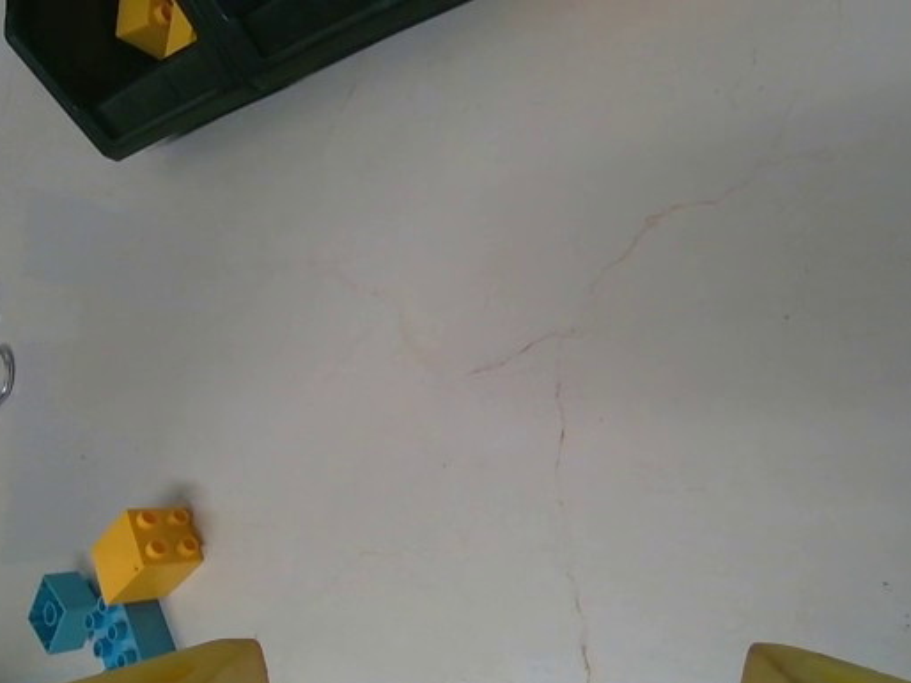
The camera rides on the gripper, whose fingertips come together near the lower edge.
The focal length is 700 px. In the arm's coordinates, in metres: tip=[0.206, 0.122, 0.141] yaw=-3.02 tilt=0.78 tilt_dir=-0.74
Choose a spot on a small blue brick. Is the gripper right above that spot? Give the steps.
Small blue brick: at (62, 604)
Going straight down, the gripper lands at: (743, 578)
Offset right in the picture ~ -0.353 m
Offset up in the picture ~ -0.037 m
Picture right, in the arm's axes = (cos(yaw), sin(yaw)) = (cos(-3.02), sin(-3.02)) = (-0.993, -0.121)
Picture up, in the arm's axes = (-sin(yaw), cos(yaw)) = (0.121, -0.993)
Move = offset right * picture right + offset up * picture up = -0.353 * (-0.993, -0.121) + (-0.037) * (0.121, -0.993) = (0.346, 0.079) m
Target = tip + move = (0.206, 0.122) + (0.346, 0.079) = (0.552, 0.201) m
Length of the move = sqrt(0.346**2 + 0.079**2) = 0.355 m
Lined up (within 0.02 m)? 0.355 >= 0.02, so no
